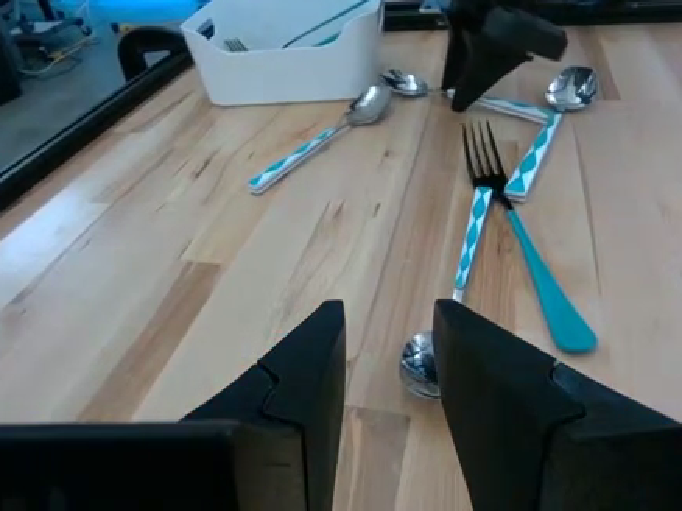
Work out how much the end effector should move sideways and vertically to point at the teal handle seen at x=575, y=338. Give it in centimetres. -> right 10.4 centimetres, then down 7.7 centimetres
From where this photo was taken, how far away is the teal handle seen at x=575, y=338? Give it in centimetres. -> around 24.7 centimetres
How far is the spoon seen at x=366, y=108 from my fingertips? Give it in centimetres. -> around 37.1 centimetres
